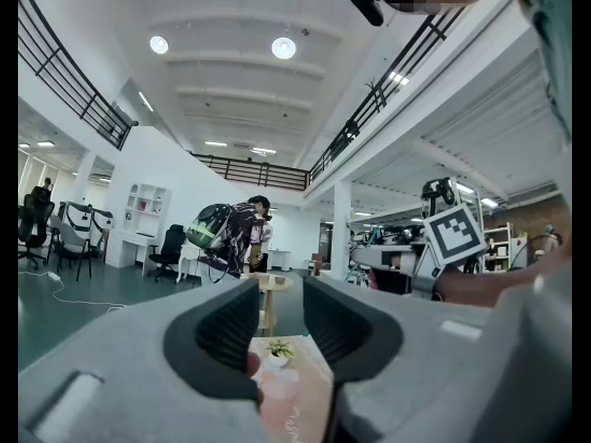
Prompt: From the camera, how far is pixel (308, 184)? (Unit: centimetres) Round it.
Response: Approx. 575 centimeters.

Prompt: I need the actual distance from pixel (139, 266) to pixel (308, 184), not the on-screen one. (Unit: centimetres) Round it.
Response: Approx. 555 centimeters.

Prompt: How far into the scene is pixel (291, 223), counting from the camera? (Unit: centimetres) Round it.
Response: Approx. 630 centimeters.

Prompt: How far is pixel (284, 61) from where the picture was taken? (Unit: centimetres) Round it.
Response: Approx. 348 centimeters.

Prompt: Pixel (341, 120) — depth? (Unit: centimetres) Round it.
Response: Approx. 491 centimeters.

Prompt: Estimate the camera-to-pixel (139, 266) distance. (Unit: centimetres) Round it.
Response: Approx. 275 centimeters.

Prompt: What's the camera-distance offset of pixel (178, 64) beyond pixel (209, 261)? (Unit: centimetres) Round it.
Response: Approx. 187 centimeters.

